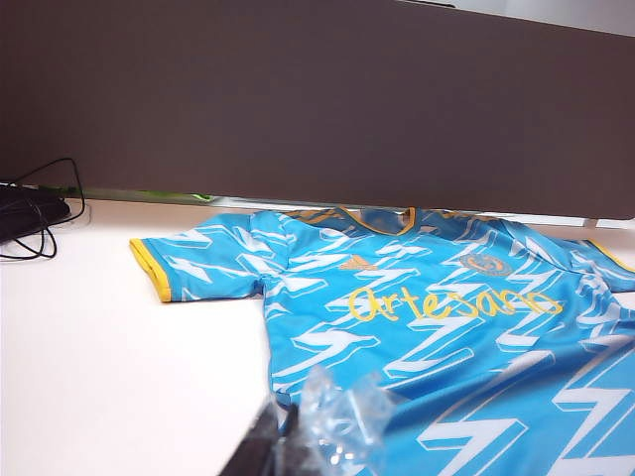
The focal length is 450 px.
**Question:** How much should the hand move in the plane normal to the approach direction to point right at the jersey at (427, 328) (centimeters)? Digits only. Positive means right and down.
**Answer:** 11.4, 23.5

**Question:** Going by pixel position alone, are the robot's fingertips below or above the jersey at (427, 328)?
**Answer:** below

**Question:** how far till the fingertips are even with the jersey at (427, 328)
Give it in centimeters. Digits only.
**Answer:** 30.9

